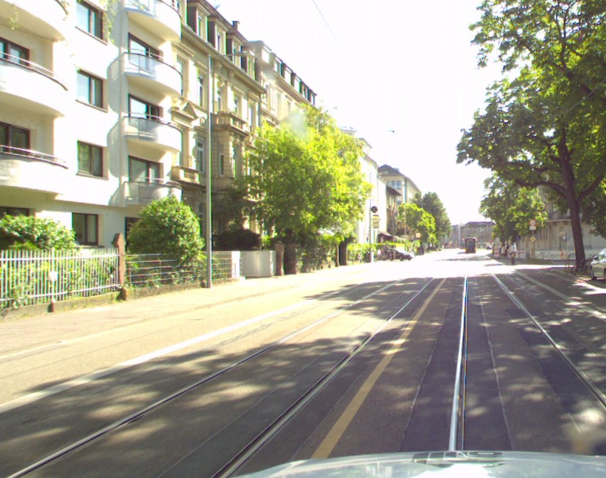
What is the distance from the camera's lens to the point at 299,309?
1412 centimetres

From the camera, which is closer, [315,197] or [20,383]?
[20,383]

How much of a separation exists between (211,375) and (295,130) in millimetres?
27885

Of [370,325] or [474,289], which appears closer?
[370,325]

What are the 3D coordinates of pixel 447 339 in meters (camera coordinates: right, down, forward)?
(2.38, 1.63, 8.78)

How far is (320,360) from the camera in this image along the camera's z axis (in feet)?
25.3

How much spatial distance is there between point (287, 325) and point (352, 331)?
1.67 metres

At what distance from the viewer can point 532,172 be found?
2814cm

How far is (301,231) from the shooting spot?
3482 centimetres

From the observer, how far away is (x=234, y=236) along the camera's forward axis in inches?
1361

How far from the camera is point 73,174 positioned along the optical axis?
24.7 m

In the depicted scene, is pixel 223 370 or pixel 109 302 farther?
pixel 109 302

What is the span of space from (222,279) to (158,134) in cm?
861

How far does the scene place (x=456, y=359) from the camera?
7355 millimetres

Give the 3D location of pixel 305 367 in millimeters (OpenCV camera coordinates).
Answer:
(102, 1627, 7317)

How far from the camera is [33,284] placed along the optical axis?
14.8 meters

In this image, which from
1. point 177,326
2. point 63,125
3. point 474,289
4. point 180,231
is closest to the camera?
point 177,326

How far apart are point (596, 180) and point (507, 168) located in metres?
7.75

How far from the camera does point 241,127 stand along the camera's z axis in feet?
126

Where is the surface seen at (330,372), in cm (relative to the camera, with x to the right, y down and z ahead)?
(40, 166, 709)

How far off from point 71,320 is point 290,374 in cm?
776

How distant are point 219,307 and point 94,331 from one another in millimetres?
4374

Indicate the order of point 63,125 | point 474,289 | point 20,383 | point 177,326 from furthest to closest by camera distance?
point 63,125 > point 474,289 > point 177,326 > point 20,383
